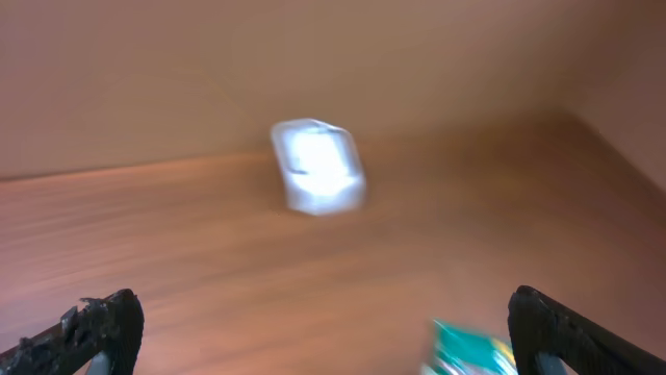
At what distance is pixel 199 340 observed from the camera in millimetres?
409

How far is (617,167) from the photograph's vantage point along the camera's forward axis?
75.7 cm

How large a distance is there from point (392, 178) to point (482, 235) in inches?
7.21

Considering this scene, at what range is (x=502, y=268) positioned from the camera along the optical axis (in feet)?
1.768

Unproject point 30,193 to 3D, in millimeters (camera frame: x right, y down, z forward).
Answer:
(-455, 7, 501)

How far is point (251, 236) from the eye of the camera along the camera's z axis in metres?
0.509

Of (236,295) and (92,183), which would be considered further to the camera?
(92,183)

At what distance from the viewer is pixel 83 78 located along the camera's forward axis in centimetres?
42.7

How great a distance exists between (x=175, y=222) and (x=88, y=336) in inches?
18.35

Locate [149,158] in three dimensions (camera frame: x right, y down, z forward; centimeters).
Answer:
(-30.8, -4.9, 56.0)

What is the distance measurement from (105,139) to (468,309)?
59.5cm

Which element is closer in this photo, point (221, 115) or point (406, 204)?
point (221, 115)

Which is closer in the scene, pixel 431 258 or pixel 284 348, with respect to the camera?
pixel 284 348

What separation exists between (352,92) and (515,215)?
0.371 metres

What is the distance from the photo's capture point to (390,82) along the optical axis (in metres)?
0.578

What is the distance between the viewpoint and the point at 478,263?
53.8cm

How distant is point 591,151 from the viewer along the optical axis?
0.780 meters

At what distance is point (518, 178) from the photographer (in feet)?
2.237

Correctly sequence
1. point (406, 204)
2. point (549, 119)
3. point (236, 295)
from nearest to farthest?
point (236, 295)
point (406, 204)
point (549, 119)

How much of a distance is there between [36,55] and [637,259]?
953 mm

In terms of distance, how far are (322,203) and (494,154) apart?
420 mm

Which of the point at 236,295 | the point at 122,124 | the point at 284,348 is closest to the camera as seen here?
the point at 284,348

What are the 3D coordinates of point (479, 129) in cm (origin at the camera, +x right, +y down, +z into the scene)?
(32.6, -13.2, 75.5)
